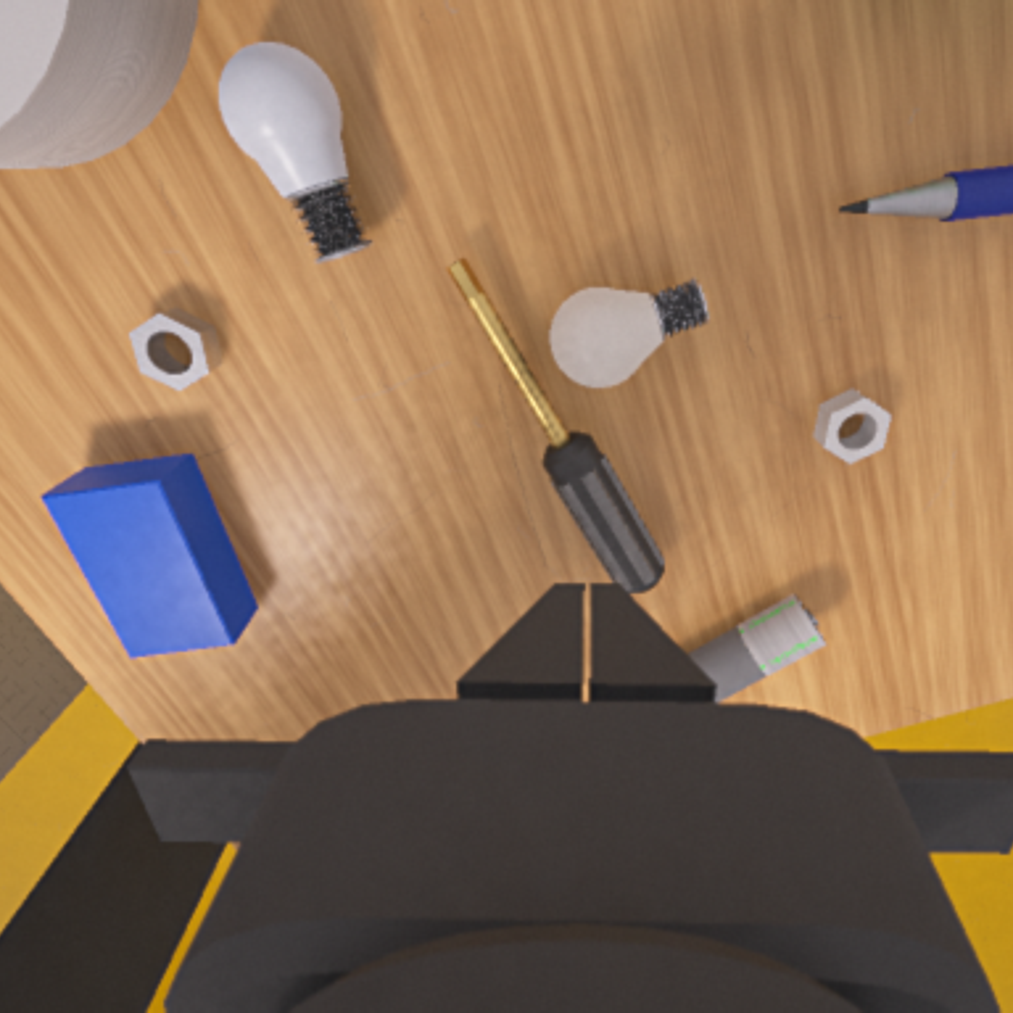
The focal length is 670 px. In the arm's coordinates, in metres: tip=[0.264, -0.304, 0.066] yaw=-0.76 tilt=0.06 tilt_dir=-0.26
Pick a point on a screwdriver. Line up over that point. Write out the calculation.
Screwdriver: pixel (573, 462)
Spot straight below the gripper: (577, 477)
Gap right in the image ≈ -0.001 m
Gap up in the image ≈ 0.005 m
Image right, in the arm's axes = (cos(yaw), sin(yaw)) = (cos(-0.76), sin(-0.76)) = (0.725, -0.689)
Image up, in the arm's axes = (-sin(yaw), cos(yaw)) = (0.689, 0.725)
Move = gap right × image right + gap up × image up = -0.001 × (0.725, -0.689) + 0.005 × (0.689, 0.725) = (0.003, 0.004) m
Target = tip + move = (0.264, -0.304) + (0.003, 0.004) = (0.267, -0.300) m
Length of the move = √(0.003² + 0.004²) = 0.005 m
Lined up before moving (within 0.02 m)? 0.005 < 0.02, so yes
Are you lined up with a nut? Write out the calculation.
Nut: pixel (863, 436)
Spot straight below the gripper: (577, 477)
Gap right in the image ≈ 0.094 m
Gap up in the image ≈ 0.008 m
Image right, in the arm's axes = (cos(yaw), sin(yaw)) = (cos(-0.76), sin(-0.76)) = (0.725, -0.689)
Image up, in the arm's axes = (-sin(yaw), cos(yaw)) = (0.689, 0.725)
Move = gap right × image right + gap up × image up = 0.094 × (0.725, -0.689) + 0.008 × (0.689, 0.725) = (0.074, -0.059) m
Target = tip + move = (0.264, -0.304) + (0.074, -0.059) = (0.338, -0.363) m
Length of the move = √(0.074² + (-0.059)²) = 0.095 m
Lined up (within 0.02 m)? 0.095 ≥ 0.02, so no
